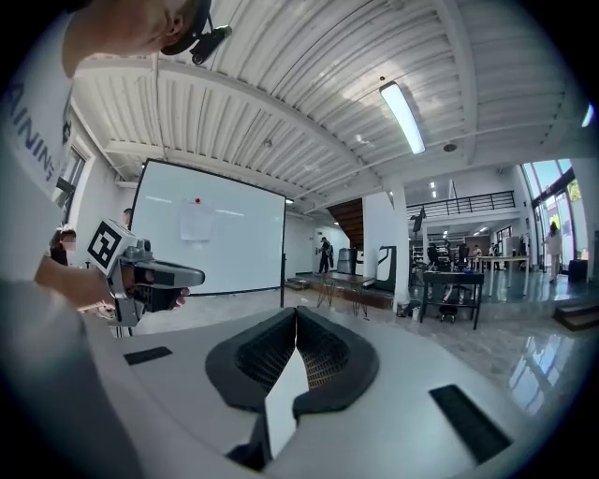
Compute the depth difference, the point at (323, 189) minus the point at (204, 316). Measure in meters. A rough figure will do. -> 1.9 metres.
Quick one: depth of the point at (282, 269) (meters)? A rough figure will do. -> 1.3 metres.
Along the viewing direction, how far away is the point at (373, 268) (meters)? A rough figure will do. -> 3.4 metres.
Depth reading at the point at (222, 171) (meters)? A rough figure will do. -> 2.7 metres.
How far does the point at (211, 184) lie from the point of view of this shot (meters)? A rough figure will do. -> 0.9 metres.
